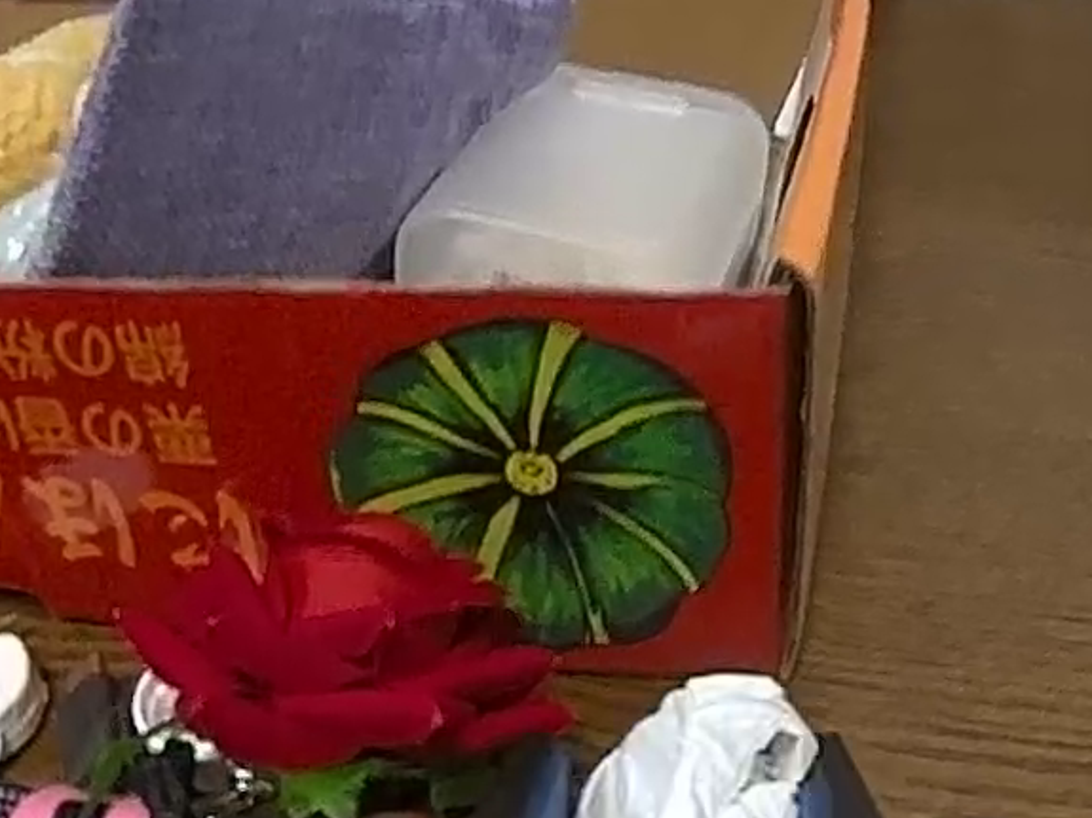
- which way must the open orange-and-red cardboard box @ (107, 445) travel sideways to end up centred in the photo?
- Right.
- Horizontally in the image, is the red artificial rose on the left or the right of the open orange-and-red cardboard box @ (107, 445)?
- Right.
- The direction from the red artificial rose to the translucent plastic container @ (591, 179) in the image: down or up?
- Up.
